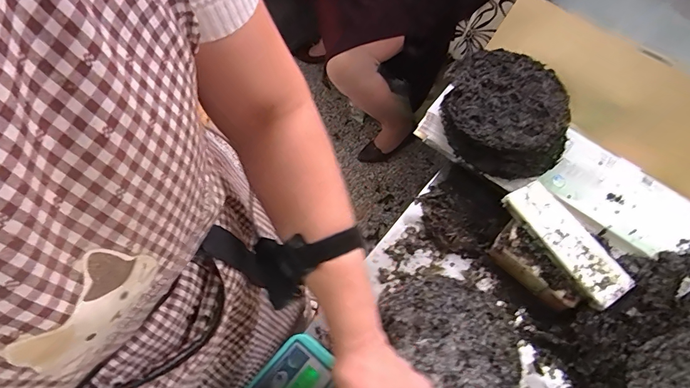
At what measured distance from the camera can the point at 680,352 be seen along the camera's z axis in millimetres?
571

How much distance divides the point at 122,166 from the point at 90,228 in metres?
0.030

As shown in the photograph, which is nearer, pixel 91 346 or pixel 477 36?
pixel 91 346

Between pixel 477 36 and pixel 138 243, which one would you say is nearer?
pixel 138 243

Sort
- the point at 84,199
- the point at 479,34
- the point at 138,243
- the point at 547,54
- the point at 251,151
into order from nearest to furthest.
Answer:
the point at 84,199 < the point at 138,243 < the point at 251,151 < the point at 547,54 < the point at 479,34

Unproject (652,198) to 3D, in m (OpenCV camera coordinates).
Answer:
(0.487, 0.007, 0.657)

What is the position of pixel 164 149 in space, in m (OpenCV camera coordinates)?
(-0.088, -0.021, 0.201)

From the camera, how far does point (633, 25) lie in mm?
1007

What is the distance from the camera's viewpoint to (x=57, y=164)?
0.539 feet

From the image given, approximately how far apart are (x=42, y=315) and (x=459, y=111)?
61.8 centimetres

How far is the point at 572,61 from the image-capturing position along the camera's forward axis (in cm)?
75.6

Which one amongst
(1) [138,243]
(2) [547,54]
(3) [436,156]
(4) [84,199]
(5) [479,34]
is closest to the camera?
(4) [84,199]

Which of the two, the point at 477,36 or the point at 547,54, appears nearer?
the point at 547,54

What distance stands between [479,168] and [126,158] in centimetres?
59.0

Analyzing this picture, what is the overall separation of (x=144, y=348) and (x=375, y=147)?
1.204m

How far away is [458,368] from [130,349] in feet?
1.310

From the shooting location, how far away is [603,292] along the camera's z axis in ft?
1.905

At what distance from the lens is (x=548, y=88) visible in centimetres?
68.0

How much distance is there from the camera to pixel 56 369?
192 millimetres

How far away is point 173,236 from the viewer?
0.227 m

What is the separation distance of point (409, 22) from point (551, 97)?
0.456 metres

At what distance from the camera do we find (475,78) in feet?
2.251

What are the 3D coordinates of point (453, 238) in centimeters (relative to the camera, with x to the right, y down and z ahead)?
(17.7, 7.3, 68.0)
